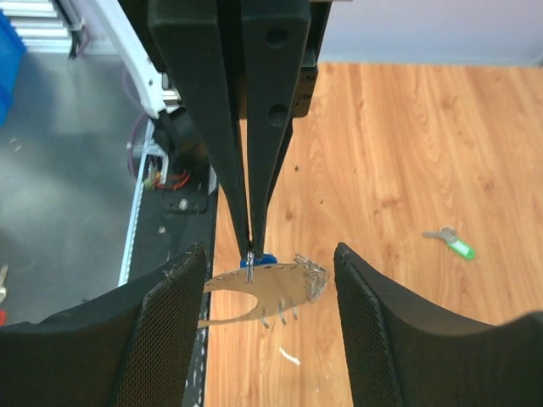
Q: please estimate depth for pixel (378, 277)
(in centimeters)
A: 10.3 centimeters.
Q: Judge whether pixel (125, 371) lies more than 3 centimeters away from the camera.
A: Yes.
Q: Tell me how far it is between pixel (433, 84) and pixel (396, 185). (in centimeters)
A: 25.9 centimeters.
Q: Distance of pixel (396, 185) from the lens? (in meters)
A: 0.613 meters.
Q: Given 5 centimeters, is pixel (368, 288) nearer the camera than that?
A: No.
